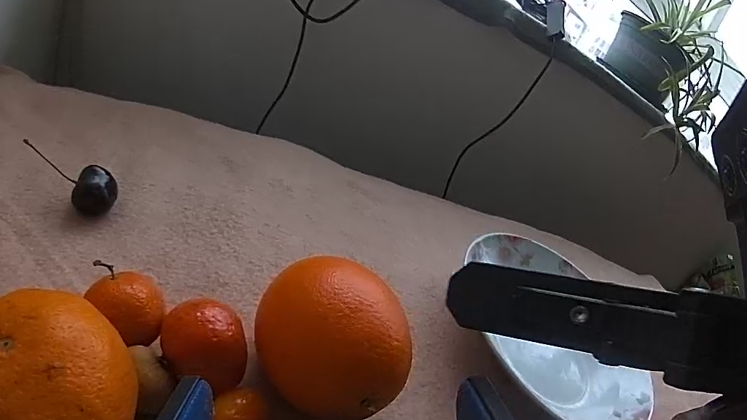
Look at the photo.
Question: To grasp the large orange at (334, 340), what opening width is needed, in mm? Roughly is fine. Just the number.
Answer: 61

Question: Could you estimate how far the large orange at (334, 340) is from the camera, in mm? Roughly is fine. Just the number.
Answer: 161

